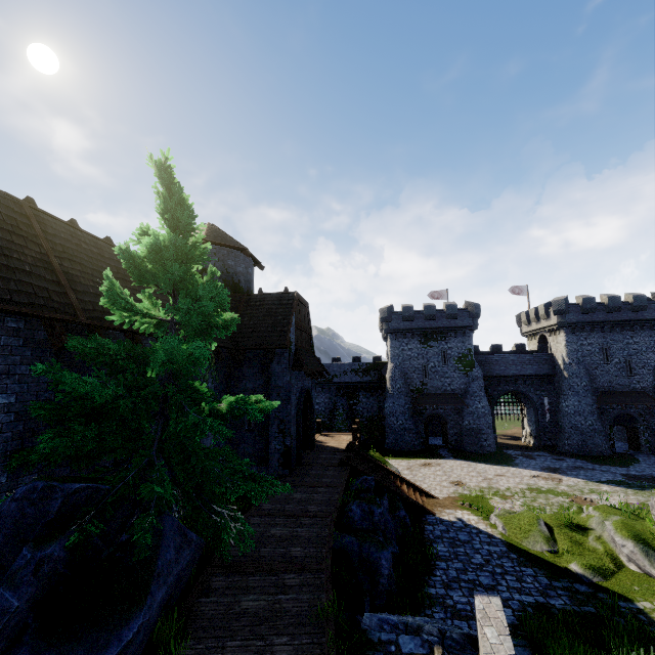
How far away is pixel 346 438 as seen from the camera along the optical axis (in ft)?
78.1

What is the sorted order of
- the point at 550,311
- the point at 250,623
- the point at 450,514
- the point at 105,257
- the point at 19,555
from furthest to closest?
the point at 550,311, the point at 450,514, the point at 105,257, the point at 250,623, the point at 19,555

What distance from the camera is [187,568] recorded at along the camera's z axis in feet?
20.4

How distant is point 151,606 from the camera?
4430mm

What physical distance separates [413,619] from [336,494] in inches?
209

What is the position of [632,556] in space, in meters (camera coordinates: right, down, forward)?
(9.86, 7.38, 10.57)

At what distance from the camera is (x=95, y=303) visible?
842 centimetres

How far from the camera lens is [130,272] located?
276 inches

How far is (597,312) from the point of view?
3706cm

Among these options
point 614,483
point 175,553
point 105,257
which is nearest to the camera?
point 175,553

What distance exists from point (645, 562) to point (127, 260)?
55.7 ft

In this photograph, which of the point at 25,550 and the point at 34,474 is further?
the point at 34,474

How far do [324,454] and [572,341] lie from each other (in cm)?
3444

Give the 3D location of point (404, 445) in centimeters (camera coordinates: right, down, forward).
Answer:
(886, 1355, 3753)

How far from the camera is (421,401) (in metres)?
38.3

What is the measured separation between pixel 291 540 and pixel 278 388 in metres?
7.32

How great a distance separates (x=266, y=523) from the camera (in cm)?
1017

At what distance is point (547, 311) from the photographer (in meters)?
40.0

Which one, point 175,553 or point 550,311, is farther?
point 550,311

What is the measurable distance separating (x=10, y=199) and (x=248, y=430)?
39.0ft

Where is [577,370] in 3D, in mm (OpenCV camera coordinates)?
(27912, 4852, 36531)

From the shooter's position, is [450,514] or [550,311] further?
[550,311]

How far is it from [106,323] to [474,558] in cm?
1403
